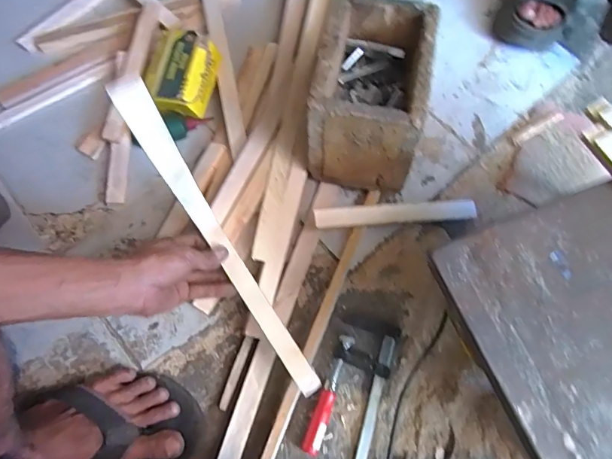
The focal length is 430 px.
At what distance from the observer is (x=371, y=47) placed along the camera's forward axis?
0.60m

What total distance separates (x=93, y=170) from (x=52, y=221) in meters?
0.10

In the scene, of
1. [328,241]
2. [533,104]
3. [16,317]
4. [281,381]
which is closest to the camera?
[16,317]

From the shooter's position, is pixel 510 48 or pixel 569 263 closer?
pixel 569 263

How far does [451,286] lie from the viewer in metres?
0.38

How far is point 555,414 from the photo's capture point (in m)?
0.34

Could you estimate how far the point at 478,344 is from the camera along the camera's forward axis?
1.196 ft

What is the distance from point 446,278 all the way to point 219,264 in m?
0.27

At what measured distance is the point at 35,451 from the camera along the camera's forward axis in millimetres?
446

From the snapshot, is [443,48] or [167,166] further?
[443,48]

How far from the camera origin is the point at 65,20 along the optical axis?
72.8cm

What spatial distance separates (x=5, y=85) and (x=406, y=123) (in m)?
0.64

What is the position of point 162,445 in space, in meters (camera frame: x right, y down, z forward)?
(-0.173, 0.260, 0.512)

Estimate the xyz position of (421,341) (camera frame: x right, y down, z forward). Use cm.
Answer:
(15.9, 15.5, 59.3)

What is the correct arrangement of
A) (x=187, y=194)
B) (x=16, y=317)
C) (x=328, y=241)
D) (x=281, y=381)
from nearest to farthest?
(x=16, y=317)
(x=187, y=194)
(x=281, y=381)
(x=328, y=241)

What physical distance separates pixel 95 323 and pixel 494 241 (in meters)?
0.50

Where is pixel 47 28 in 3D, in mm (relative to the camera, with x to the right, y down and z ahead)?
(-440, -342, 720)

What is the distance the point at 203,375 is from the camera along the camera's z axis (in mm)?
566

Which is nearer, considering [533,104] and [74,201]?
[74,201]

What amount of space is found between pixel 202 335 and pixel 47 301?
0.23 meters

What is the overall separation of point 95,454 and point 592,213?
57.6 cm

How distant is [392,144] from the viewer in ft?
1.71

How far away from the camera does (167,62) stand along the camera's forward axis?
2.115 ft
